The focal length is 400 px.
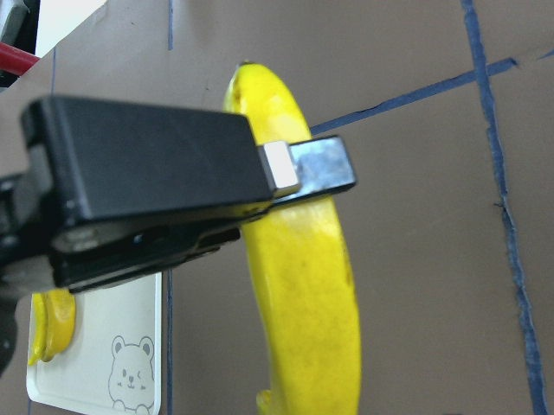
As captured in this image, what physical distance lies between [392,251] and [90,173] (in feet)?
0.983

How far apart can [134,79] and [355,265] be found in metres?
0.493

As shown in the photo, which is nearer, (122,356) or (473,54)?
(473,54)

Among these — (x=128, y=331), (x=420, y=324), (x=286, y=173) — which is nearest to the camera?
(x=286, y=173)

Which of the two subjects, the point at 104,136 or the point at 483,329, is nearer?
the point at 104,136

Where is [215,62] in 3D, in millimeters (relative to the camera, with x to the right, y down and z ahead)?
(-83, -191, 532)

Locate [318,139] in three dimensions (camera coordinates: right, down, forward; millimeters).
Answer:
(14, -23, 135)

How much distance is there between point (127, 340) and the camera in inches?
22.03

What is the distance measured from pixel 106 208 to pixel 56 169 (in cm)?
1.3

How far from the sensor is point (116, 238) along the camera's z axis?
10.3cm

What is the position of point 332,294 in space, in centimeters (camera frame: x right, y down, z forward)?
(1.8, 2.9, 13.2)

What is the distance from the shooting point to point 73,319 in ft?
2.121

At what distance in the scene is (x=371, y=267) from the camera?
1.173 feet

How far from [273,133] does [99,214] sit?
0.068 meters

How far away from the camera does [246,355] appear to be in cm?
43.0

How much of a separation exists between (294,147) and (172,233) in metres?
0.047

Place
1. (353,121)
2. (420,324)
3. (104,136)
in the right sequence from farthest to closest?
(353,121), (420,324), (104,136)

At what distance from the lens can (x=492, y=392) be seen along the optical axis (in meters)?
0.288

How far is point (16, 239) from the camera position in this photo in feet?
0.330

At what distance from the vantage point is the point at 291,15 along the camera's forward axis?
461 millimetres

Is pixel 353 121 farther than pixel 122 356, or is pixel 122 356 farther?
pixel 122 356

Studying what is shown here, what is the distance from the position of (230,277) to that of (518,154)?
0.310 meters

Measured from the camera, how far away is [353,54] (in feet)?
1.318
